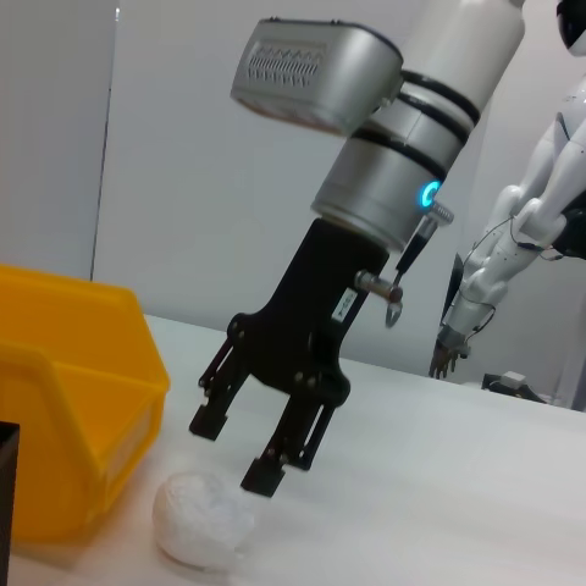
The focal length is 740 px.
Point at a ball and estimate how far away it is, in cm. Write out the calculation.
Pixel: (203, 523)
Opposite edges: (156, 498), (244, 539)
Apparent span = √((244 - 156)² + (539 - 498)²) = 97 px
Physical span ≈ 5.5 cm
Distance from the camera = focal length × physical span / apparent span = 740 × 5.5 / 97 = 42.0 cm
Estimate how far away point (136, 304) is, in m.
0.507
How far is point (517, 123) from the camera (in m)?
2.327
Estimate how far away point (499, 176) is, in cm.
238.3
